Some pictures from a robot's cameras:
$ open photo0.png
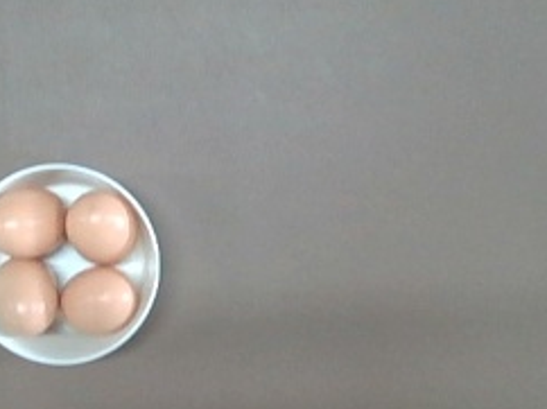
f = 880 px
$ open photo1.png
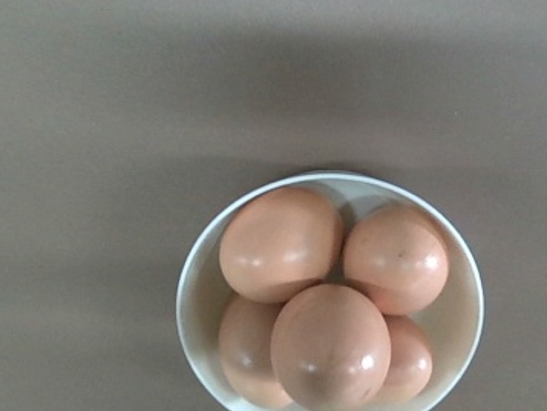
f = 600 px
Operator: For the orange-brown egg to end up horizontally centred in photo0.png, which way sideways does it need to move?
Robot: right
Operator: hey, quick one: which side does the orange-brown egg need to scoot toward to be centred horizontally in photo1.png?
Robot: left
